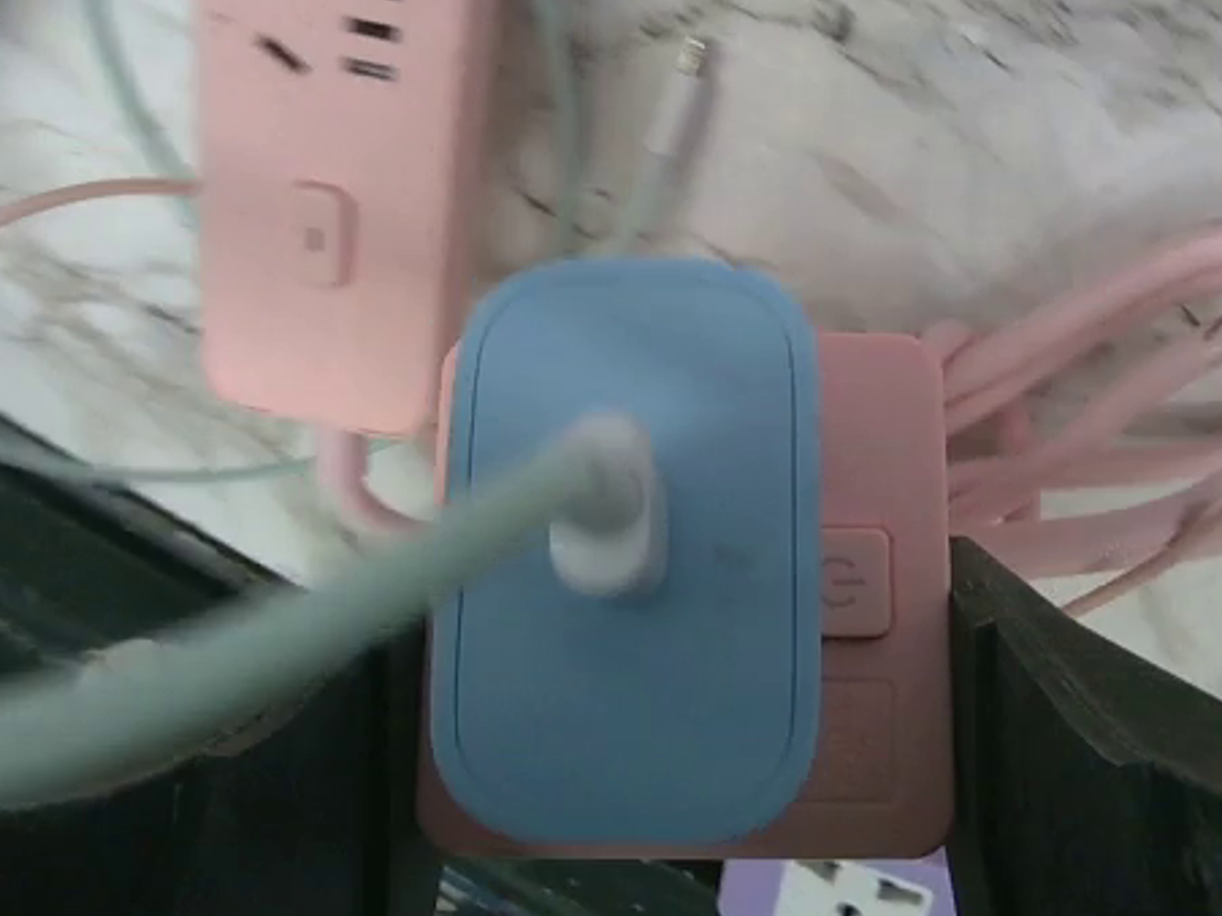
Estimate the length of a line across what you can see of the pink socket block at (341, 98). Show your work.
Physical size ~ 4.3 cm
Opposite edges: (201, 98), (486, 98)
Size in pixels = 486 - 201 = 285 px
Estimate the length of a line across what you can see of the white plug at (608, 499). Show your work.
Physical size ~ 1.5 cm
Opposite edges: (608, 415), (608, 597)
Size in pixels = 597 - 415 = 182 px
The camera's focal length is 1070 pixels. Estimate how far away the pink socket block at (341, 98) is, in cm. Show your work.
Distance from the camera = focal length * physical size / size in pixels = 1070 * 4.3 / 285 = 16.1 cm
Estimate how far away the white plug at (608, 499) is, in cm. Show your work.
Distance from the camera = focal length * physical size / size in pixels = 1070 * 1.5 / 182 = 8.8 cm
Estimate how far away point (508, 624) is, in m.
0.09
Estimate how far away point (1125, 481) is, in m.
0.20
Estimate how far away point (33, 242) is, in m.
0.27
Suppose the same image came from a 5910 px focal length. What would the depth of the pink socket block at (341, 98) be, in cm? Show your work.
Distance from the camera = focal length * physical size / size in pixels = 5910 * 4.3 / 285 = 89.2 cm
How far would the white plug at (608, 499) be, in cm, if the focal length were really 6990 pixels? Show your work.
Distance from the camera = focal length * physical size / size in pixels = 6990 * 1.5 / 182 = 57.6 cm
